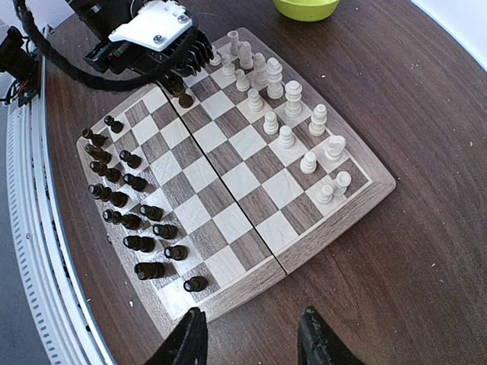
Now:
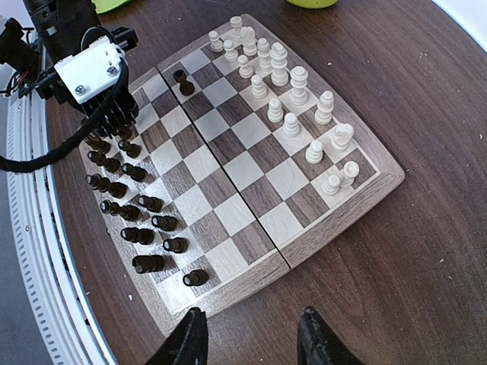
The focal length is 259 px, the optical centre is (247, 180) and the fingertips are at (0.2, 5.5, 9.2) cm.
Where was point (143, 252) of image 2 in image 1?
[144, 260]
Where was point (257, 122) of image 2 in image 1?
[253, 134]
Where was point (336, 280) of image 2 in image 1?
[331, 285]
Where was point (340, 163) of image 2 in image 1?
[333, 173]
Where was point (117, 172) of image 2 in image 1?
[118, 182]
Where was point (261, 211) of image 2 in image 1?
[258, 220]
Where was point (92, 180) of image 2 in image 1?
[95, 190]
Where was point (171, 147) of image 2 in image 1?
[170, 158]
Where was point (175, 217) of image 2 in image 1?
[175, 226]
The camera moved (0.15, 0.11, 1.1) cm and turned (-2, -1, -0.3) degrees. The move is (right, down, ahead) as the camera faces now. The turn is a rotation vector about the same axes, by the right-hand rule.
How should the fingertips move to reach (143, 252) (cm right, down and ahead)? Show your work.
Same point in image 1: (144, 260)
Lens distortion: too large to triangulate
Depth by eye: about 23.8 cm
Right of the camera: about -10.4 cm
Down from the camera: about 7.2 cm
Offset = (right, down, depth) - fingertips = (-10.4, 7.2, 23.8) - (0.2, 5.5, 9.2) = (-10.6, 1.7, 14.6) cm
Would closing now pinch that exact spot? no
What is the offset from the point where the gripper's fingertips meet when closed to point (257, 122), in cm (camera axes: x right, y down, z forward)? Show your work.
Same point in image 1: (253, 134)
Lens distortion: small
Without the rotation = (253, 134) rotated by (2, 1, 0.3) degrees = (258, 125)
Disparity in y = 125 - 122 = 3 px, too small to triangulate
Depth by eye: about 25.5 cm
Right of the camera: about 1.0 cm
Down from the camera: about -5.9 cm
Offset = (right, down, depth) - fingertips = (1.0, -5.9, 25.5) - (0.2, 5.5, 9.2) = (0.8, -11.4, 16.3) cm
Would closing now pinch that exact spot? no
